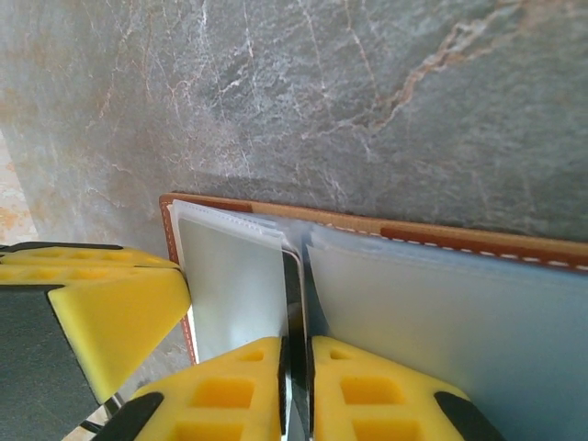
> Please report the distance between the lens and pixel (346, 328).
3.4 in.
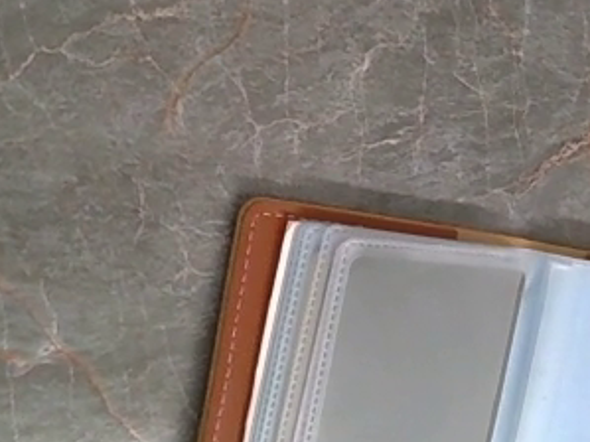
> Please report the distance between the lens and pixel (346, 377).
6.9 in.
